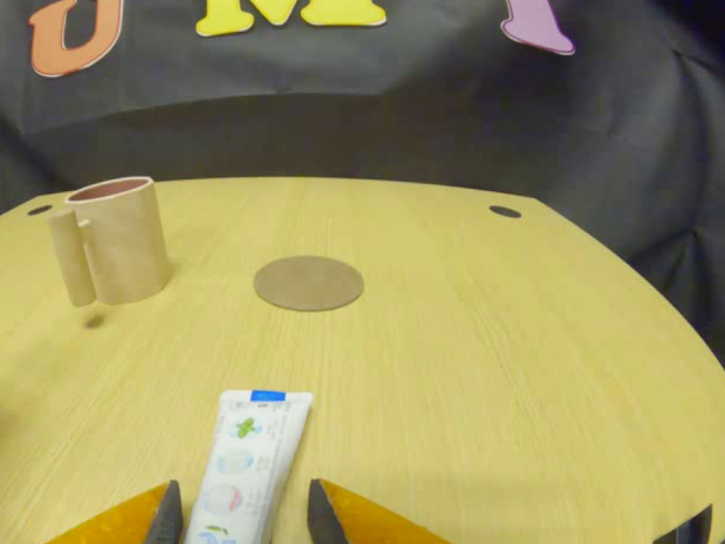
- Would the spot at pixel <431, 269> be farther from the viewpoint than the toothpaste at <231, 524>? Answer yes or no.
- yes
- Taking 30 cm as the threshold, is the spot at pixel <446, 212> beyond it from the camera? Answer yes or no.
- yes
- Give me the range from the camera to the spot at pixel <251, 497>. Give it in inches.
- Depth: 4.9 in.
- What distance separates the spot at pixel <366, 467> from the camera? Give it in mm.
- I'd estimate 168 mm.
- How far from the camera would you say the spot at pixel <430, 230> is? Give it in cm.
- Around 47.6 cm.
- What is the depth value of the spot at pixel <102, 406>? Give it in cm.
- Depth: 17.2 cm.
